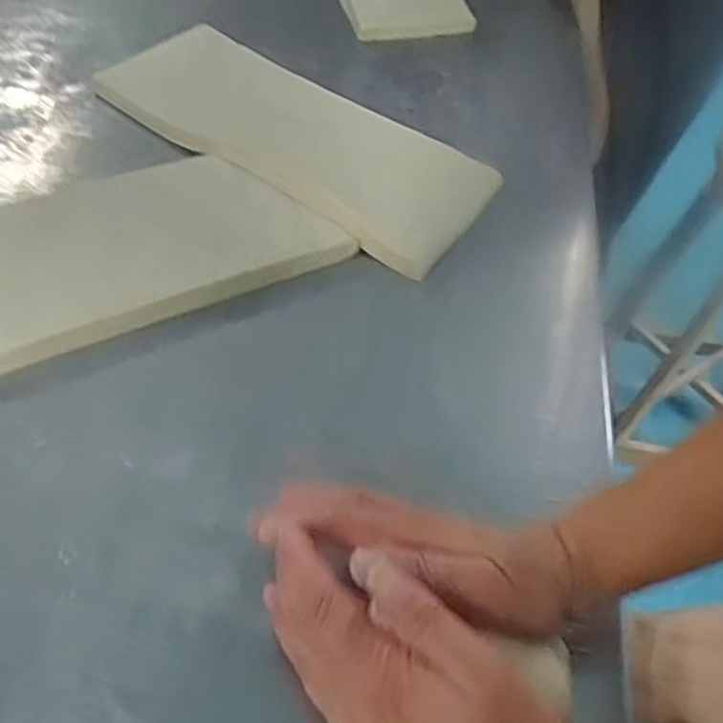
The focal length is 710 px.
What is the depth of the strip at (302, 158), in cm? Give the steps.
Edges: (125, 61), (466, 230)
Real span: about 35.9 cm
Span in the image = sqrt((466 - 125)^2 + (230 - 61)^2) = 381 px
Distance from the camera = focal length * real span / span in the image = 710 * 35.9 / 381 = 66.9 cm
